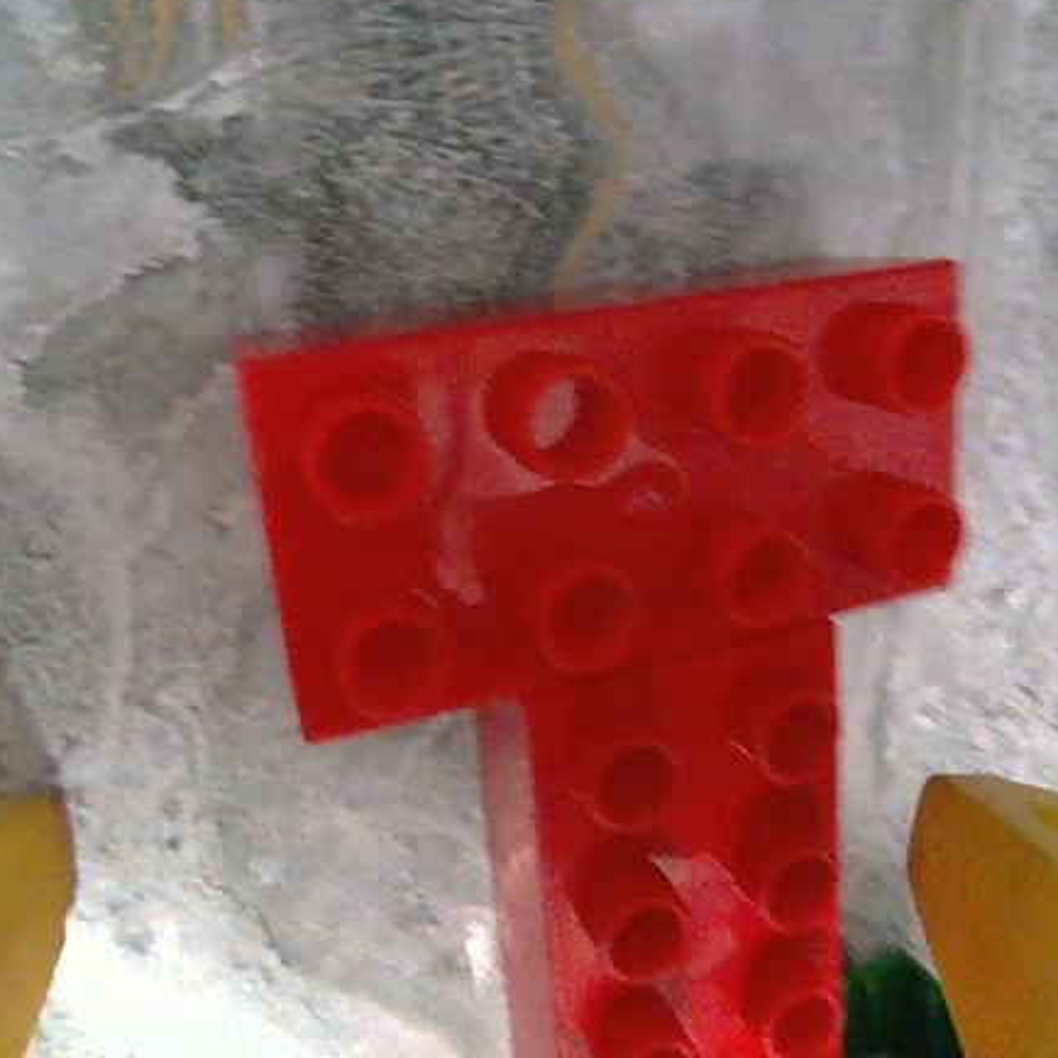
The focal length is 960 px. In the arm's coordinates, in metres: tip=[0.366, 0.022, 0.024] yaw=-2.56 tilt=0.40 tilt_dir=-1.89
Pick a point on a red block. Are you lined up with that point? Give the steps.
Red block: pixel (519, 502)
Where the gripper would land: (481, 832)
Error right in the image ≈ 0.000 m
Error up in the image ≈ 0.036 m
Image right, in the arm's axes = (cos(yaw), sin(yaw)) = (cos(-2.56), sin(-2.56)) = (-0.836, -0.549)
Image up, in the arm's axes = (-sin(yaw), cos(yaw)) = (0.549, -0.836)
Move = error right * image right + error up * image up = 0.000 * (-0.836, -0.549) + 0.036 * (0.549, -0.836) = (0.020, -0.030) m
Target = tip + move = (0.366, 0.022) + (0.020, -0.030) = (0.386, -0.008) m
Distance to move = sqrt(0.020^2 + (-0.030)^2) = 0.036 m
Lined up (within 0.02 m)? 0.036 >= 0.02, so no
